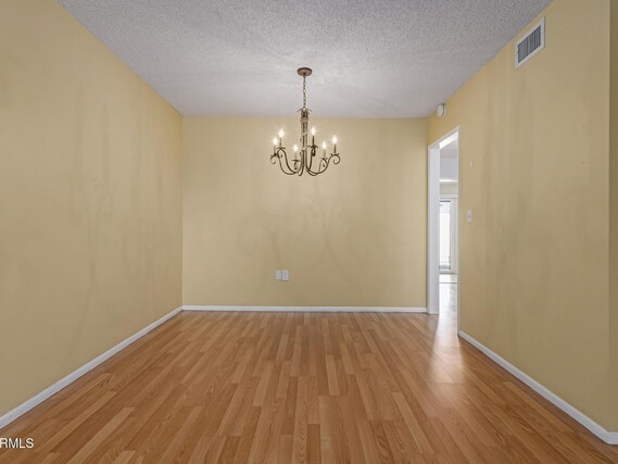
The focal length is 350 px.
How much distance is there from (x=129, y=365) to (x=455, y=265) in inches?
327

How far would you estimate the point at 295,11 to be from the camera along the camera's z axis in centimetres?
248

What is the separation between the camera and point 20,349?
2.06m

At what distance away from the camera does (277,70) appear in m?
3.38

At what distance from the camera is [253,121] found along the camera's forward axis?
4868 mm

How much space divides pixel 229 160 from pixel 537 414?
4.27m

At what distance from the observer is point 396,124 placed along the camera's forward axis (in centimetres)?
490

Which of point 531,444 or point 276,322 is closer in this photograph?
point 531,444

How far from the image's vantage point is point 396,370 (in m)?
2.82

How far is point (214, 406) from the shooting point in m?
2.20

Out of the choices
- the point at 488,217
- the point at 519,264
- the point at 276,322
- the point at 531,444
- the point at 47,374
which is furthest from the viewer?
the point at 276,322

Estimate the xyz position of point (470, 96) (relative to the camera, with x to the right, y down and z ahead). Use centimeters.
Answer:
(167, -140, 362)

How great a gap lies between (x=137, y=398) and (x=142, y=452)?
645 millimetres

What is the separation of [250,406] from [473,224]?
2.73m

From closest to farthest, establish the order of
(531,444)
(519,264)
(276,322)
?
(531,444), (519,264), (276,322)

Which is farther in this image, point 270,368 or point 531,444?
point 270,368

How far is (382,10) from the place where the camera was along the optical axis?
2477mm

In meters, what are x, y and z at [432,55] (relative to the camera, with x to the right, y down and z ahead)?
(1.11, -1.58, 3.14)

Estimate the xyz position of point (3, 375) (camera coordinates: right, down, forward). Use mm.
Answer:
(-1723, 809, 1941)

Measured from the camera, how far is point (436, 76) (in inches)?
140

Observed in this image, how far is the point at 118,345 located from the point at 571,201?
3.76 meters

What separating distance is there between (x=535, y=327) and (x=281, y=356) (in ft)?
6.56

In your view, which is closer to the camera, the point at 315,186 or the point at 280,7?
the point at 280,7
